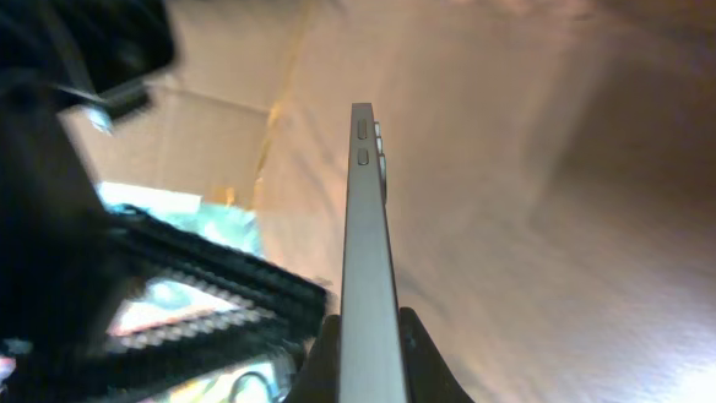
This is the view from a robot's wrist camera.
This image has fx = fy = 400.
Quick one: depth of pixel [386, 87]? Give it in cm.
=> 38.0 centimeters
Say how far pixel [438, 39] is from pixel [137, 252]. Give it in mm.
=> 273 millimeters
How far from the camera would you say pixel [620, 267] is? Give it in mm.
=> 166 millimeters
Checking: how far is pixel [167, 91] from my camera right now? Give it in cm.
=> 68.4 centimeters
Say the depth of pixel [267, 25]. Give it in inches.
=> 26.2 inches
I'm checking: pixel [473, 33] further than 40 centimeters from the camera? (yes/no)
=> no
